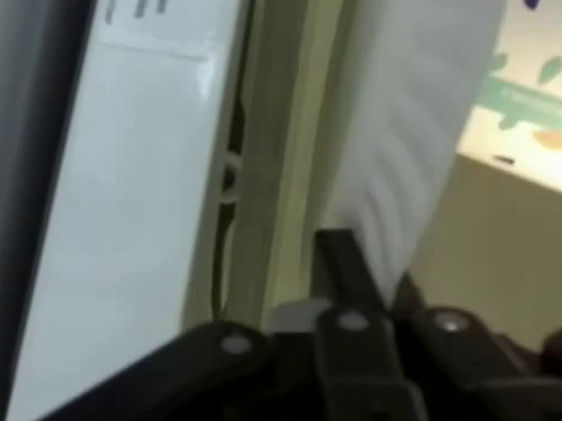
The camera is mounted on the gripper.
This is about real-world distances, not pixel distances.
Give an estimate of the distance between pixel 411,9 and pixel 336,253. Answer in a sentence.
The distance from pixel 411,9 to pixel 336,253 is 4.5cm.
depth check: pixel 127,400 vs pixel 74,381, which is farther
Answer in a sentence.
Looking at pixel 127,400 and pixel 74,381, the one further back is pixel 74,381.
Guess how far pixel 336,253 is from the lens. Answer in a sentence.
Pixel 336,253 has a depth from the camera of 15.4cm.
